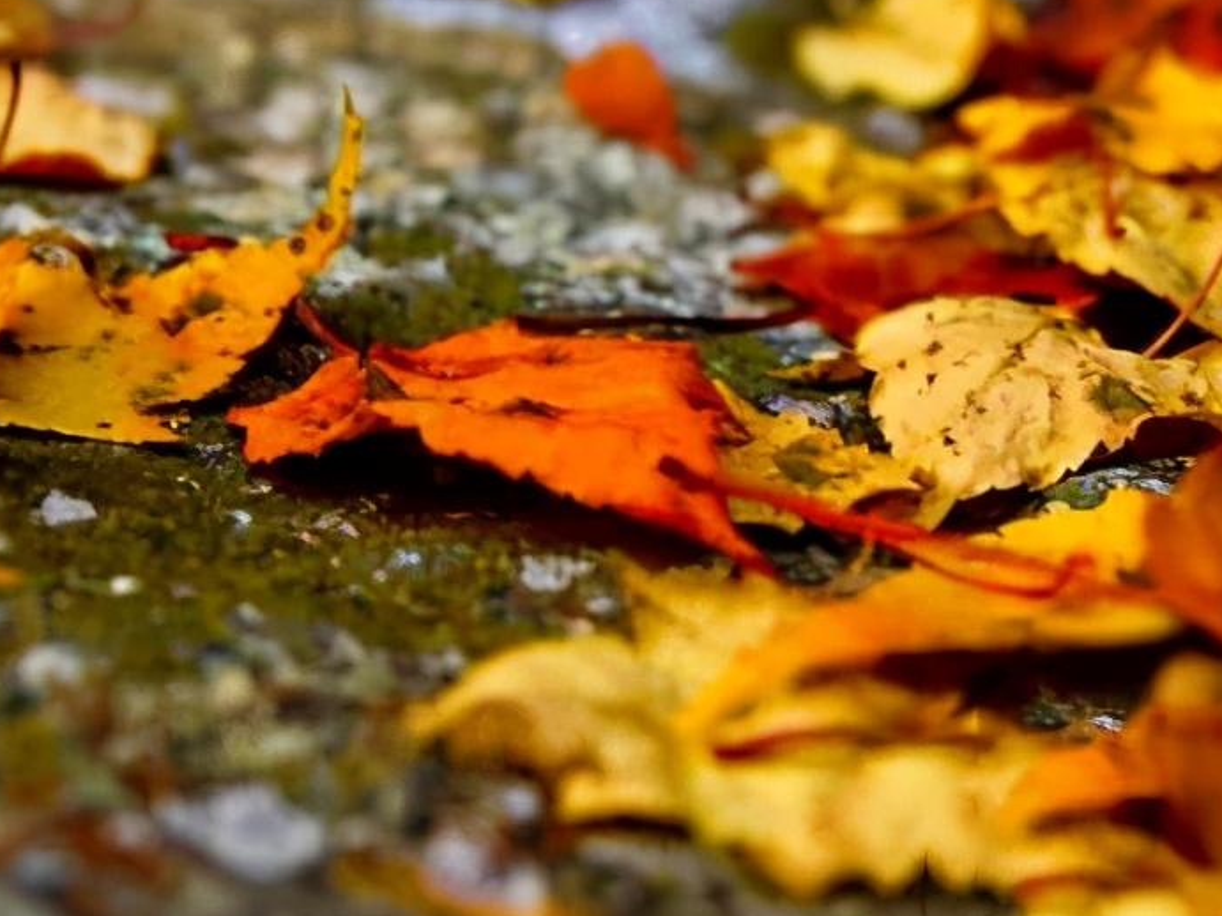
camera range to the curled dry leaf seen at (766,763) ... 0.213 metres.
